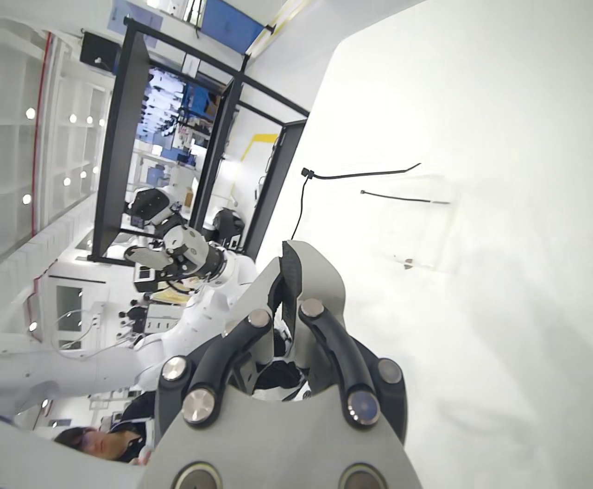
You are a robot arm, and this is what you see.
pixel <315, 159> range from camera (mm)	488
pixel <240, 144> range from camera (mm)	3510
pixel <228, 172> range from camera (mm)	3673
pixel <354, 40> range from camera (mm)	447
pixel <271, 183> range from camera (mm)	1110
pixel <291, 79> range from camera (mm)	2435
